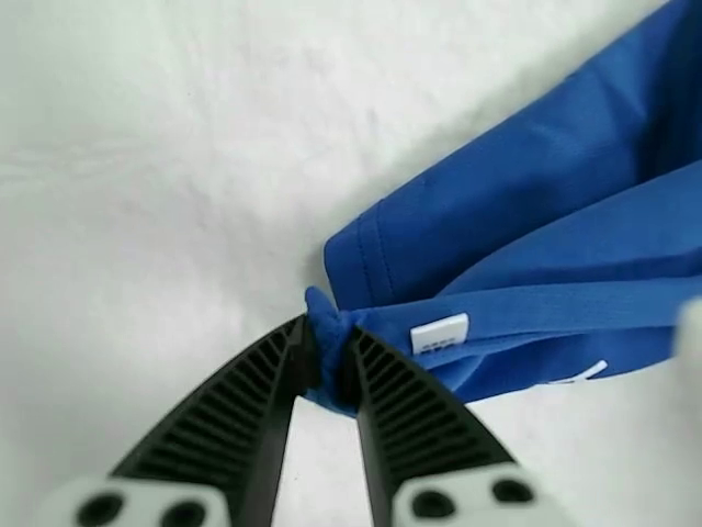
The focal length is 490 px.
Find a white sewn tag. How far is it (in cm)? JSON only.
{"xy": [439, 333], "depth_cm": 14.1}
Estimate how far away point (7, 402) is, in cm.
20.0
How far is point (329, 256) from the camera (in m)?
0.174
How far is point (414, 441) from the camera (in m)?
0.086
